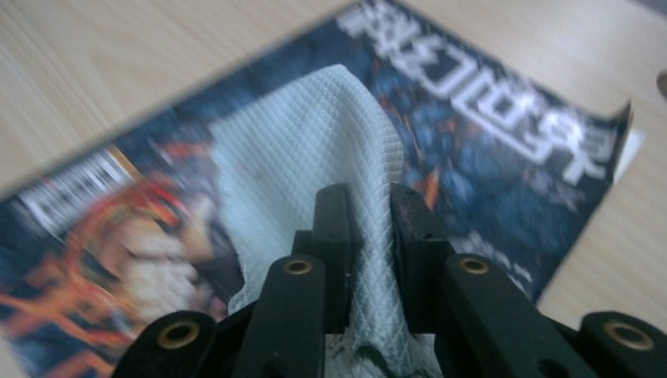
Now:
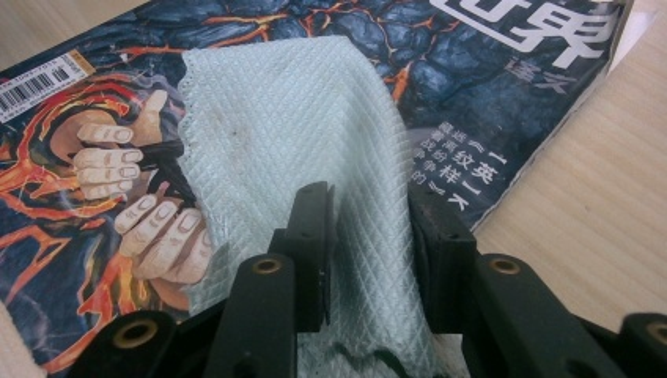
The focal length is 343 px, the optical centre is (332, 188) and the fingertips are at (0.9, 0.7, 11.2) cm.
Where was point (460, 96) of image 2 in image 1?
[486, 208]
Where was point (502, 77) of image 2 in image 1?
[521, 190]
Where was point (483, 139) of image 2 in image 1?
[508, 252]
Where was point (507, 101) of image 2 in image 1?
[527, 214]
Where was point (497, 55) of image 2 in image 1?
[515, 165]
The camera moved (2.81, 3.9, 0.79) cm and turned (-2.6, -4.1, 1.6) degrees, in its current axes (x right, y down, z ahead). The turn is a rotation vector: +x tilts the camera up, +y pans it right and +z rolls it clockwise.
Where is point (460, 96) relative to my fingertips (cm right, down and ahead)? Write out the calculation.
Match in image 1: (486, 208)
Lens distortion: small
Corrected for the turn = (486, 208) rotated by (2.6, 4.1, -1.6) degrees = (517, 188)
Disparity in y = 188 − 96 = 92 px
Pixels from centre = 188 − 188 = 0 px
Depth = (focal length × move down − pixels from centre × move ahead) ÷ disparity = (343 × 3.9 − 0 × 0.79) ÷ 92 = (1337.7 − 0) ÷ 92 = 1337.7 ÷ 92 = 14.5 cm
Right of the camera = (x − centre x) × depth ÷ focal length = (460 − 332) × 14.5 ÷ 343 = 5.4 cm
Down from the camera = (y − centre y) × depth ÷ focal length = (96 − 188) × 14.5 ÷ 343 = -3.9 cm
Offset = (right, down, depth) − fingertips = (5.4, -3.9, 14.5) − (0.9, 0.7, 11.2) = (4.5, -4.6, 3.3) cm
Between the fingers? no
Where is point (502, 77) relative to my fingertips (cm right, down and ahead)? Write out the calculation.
Match in image 1: (521, 190)
Lens distortion: small
Corrected for the turn = (521, 190) rotated by (2.6, 4.1, -1.6) degrees = (554, 168)
Disparity in y = 168 − 77 = 91 px
Pixels from centre = 168 − 188 = -20 px
Depth = (focal length × move down − pixels from centre × move ahead) ÷ disparity = (343 × 3.9 − (-20) × 0.79) ÷ 91 = (1337.7 − (-15.8)) ÷ 91 = 1353.5 ÷ 91 = 14.9 cm
Right of the camera = (x − centre x) × depth ÷ focal length = (502 − 332) × 14.9 ÷ 343 = 7.4 cm
Down from the camera = (y − centre y) × depth ÷ focal length = (77 − 188) × 14.9 ÷ 343 = -4.8 cm
Offset = (right, down, depth) − fingertips = (7.4, -4.8, 14.9) − (0.9, 0.7, 11.2) = (6.5, -5.5, 3.7) cm
Between the fingers? no
